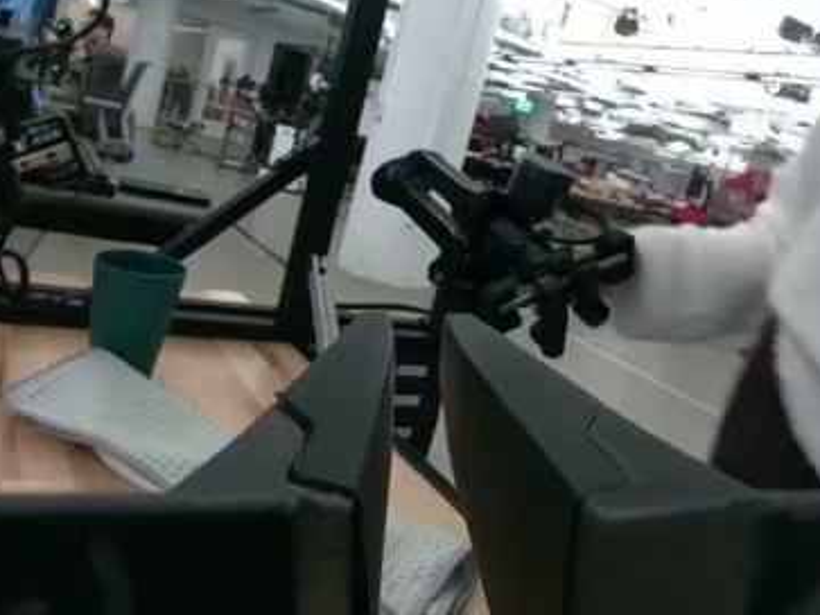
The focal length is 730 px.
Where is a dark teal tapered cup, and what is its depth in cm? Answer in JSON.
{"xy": [136, 274], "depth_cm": 61.9}
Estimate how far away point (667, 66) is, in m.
5.040
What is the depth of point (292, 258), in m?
0.890
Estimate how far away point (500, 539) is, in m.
0.080
